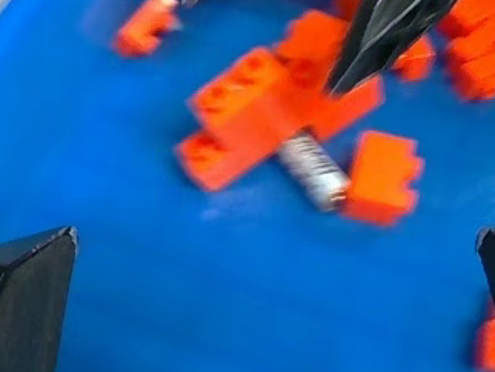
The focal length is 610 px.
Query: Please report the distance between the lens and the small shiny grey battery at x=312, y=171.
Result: 0.218 meters
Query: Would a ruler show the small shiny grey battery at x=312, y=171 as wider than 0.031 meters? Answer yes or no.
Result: No
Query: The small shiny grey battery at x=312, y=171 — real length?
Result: 0.030 meters
